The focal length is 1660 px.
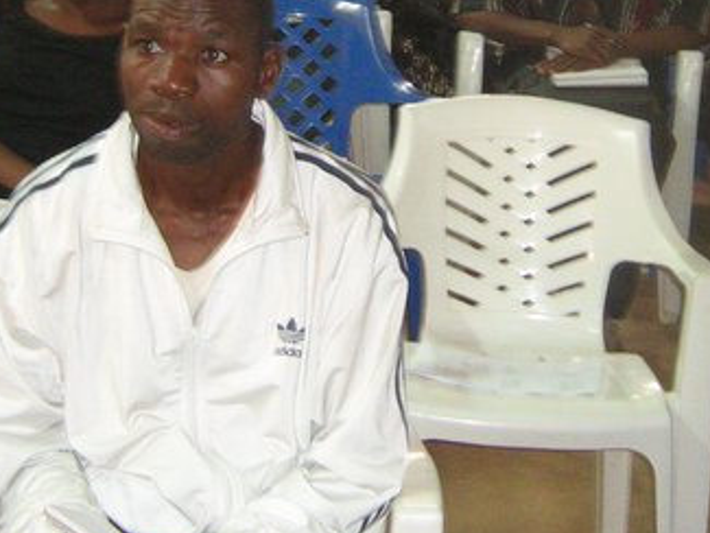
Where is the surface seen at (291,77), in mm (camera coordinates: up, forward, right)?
(349, 3048, -117)

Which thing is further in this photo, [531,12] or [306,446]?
[531,12]

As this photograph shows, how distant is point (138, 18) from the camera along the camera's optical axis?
159 cm

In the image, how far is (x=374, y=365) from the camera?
5.21 feet

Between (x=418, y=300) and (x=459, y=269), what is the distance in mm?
365

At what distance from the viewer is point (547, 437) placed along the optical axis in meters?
2.15

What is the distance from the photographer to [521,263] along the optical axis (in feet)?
8.00

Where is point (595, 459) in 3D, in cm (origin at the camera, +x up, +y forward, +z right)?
(-32, 277, 40)

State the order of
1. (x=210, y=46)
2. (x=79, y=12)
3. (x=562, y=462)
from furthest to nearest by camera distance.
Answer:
(x=562, y=462), (x=79, y=12), (x=210, y=46)

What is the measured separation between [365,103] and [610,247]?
77 cm

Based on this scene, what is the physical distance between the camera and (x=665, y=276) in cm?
357

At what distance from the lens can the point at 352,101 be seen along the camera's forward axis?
3030 mm

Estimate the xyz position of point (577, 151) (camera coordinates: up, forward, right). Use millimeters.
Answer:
(168, 2419, 328)

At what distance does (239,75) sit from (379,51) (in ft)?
4.78

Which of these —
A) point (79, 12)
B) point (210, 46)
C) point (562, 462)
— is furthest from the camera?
point (562, 462)

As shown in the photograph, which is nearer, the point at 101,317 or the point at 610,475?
the point at 101,317

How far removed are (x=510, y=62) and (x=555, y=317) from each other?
41.7 inches

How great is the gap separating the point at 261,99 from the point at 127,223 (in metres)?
0.21

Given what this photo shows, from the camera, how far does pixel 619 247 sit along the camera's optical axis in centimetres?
239

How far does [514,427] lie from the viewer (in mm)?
2146

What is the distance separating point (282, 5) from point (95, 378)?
1.56 meters

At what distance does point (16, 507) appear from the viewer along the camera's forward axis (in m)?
1.56
